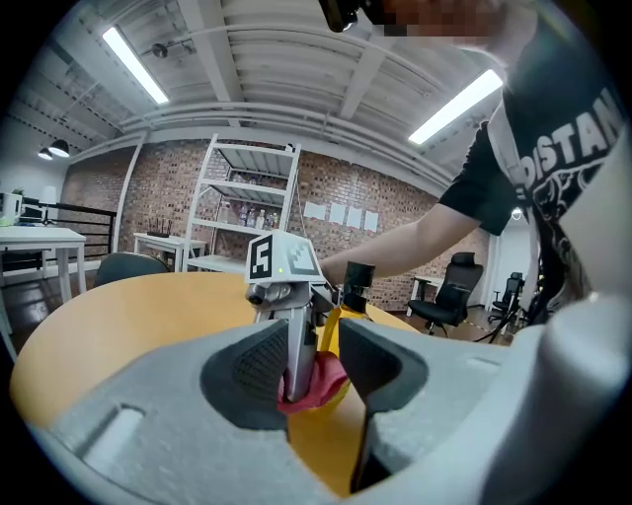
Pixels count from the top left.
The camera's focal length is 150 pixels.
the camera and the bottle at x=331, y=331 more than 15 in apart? No
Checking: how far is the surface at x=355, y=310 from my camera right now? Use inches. Around 6.3 in
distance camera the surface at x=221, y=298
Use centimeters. Around 43.3 cm
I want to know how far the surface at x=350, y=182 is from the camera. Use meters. Around 2.138 m
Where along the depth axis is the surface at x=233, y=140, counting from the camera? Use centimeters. Around 184.2 cm
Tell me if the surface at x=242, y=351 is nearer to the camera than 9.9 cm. Yes
